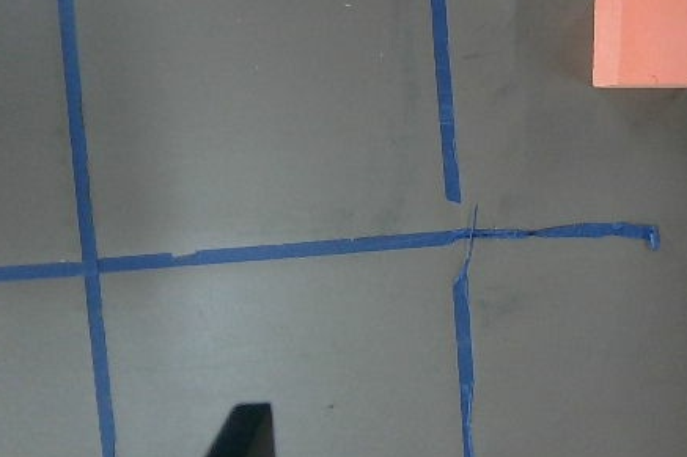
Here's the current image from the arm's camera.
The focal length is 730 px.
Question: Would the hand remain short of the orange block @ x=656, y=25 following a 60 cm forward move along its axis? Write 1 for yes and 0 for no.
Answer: 0

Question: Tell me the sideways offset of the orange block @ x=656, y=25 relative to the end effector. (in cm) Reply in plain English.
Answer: Estimate: 11.1 cm right.

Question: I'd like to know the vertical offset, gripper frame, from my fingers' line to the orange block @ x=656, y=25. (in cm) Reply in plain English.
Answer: Just 10.3 cm up.

